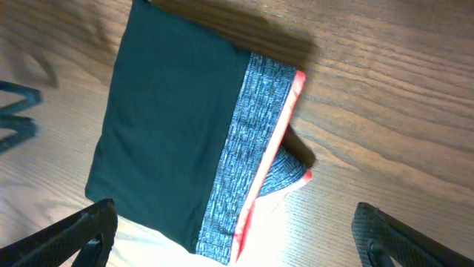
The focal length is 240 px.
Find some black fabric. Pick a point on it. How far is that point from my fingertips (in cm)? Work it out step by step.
Where the fingertips would meet: at (234, 220), depth ~ 9.5 cm
Black fabric: at (180, 67), depth ~ 20.4 cm
Forward = object depth - fingertip depth = 20.4 - 9.5 = 10.9 cm
Right of the fingertips ~ -4.6 cm
Down from the fingertips ~ -9.0 cm
Distance = sqrt(forward**2 + right**2 + down**2) = sqrt(10.9**2 + (-4.6)**2 + (-9.0)**2) = 14.9 cm
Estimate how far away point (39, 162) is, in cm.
32.9
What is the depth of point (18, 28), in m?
0.277
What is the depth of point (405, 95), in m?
0.202
